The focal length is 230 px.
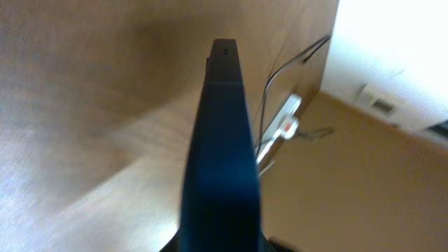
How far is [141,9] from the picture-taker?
0.495 ft

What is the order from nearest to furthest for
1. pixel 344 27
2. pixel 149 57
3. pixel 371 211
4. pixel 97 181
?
pixel 149 57 < pixel 97 181 < pixel 344 27 < pixel 371 211

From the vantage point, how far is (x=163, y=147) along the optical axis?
260mm

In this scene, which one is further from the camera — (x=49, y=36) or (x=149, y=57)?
(x=149, y=57)

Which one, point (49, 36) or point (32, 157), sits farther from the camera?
point (32, 157)

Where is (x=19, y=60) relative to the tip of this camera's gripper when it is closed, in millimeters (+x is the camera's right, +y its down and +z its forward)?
(-103, -67, 19)

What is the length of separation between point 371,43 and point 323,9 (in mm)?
201

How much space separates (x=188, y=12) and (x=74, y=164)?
15.1 cm

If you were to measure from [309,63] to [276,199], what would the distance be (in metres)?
0.58

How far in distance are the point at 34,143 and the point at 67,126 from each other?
0.02m

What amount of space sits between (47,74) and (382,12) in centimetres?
57.6

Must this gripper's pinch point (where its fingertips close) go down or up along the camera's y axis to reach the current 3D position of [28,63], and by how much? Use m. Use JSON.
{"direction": "up", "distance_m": 0.066}

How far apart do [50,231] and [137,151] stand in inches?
3.77

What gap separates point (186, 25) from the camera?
7.48 inches

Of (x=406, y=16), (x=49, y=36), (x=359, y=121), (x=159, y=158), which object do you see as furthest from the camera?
(x=359, y=121)

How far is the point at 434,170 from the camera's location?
0.78 metres

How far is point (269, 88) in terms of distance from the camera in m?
0.44

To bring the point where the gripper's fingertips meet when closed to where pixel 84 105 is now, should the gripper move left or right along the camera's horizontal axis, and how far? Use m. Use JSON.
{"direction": "left", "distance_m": 0.095}

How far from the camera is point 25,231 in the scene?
0.17 m

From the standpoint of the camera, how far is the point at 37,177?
0.16 metres

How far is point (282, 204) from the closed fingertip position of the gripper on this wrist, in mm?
902

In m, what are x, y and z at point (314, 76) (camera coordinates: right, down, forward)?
(0.285, -0.161, 0.726)

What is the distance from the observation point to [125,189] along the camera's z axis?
246 millimetres

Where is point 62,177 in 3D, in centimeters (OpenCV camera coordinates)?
(-12.4, 3.9, 17.2)

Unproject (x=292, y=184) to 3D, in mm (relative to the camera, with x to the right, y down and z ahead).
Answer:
(276, 238, 928)

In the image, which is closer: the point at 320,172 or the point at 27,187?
the point at 27,187

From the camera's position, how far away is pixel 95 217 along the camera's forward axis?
229mm
